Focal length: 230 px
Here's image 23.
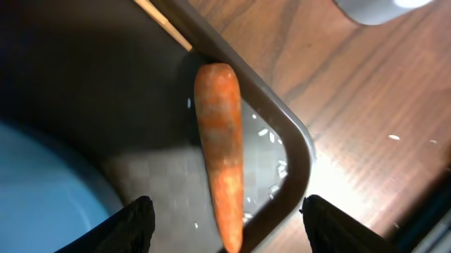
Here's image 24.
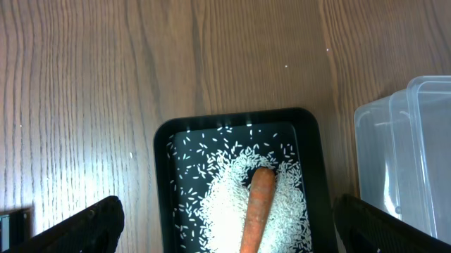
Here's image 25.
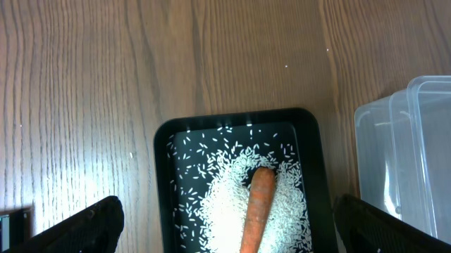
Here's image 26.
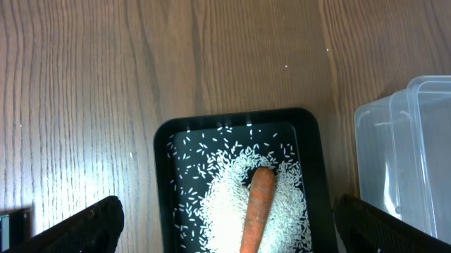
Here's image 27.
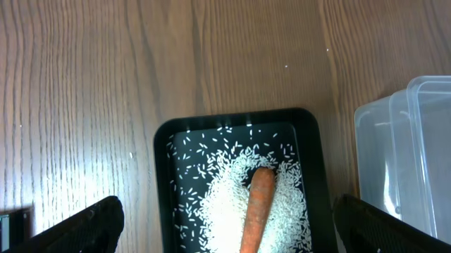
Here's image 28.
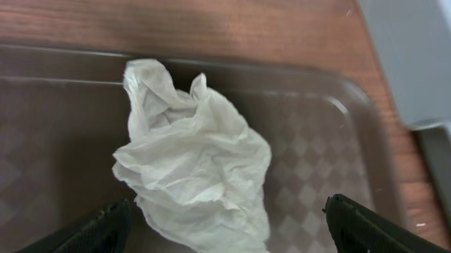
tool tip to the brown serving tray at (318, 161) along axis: 0.07 metres
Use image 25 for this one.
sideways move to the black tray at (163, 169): 0.07 metres to the left
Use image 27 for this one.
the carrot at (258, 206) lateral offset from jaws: 0.04 metres to the right
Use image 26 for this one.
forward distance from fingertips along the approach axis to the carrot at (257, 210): 0.12 metres
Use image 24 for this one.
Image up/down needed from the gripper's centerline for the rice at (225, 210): down
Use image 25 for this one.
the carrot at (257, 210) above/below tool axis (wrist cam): 0.12 metres down
